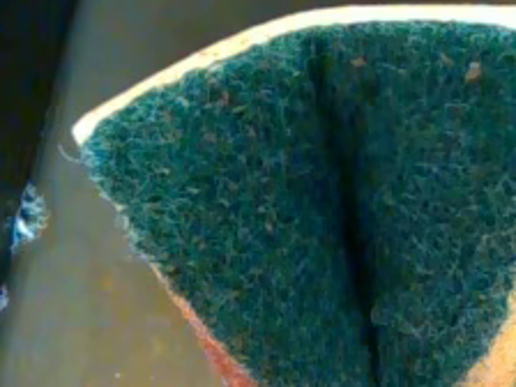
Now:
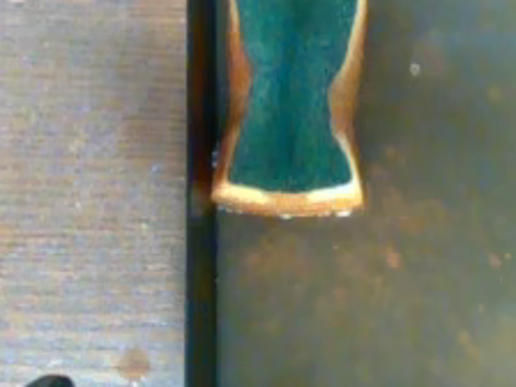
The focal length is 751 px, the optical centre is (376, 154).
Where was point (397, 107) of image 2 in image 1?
hidden
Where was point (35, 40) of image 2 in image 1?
out of view
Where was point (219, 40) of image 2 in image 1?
[60, 118]
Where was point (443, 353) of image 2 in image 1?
out of view
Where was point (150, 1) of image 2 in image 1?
out of view
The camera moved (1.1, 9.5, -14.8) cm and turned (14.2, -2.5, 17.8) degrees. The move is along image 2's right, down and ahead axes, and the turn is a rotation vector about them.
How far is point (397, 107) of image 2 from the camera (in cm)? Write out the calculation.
In image 1: hidden, so can't triangulate
Depth by eye ≈ 30.5 cm
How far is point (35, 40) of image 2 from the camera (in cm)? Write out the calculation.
In image 1: out of view, so can't triangulate
Depth by eye ≈ 29.9 cm
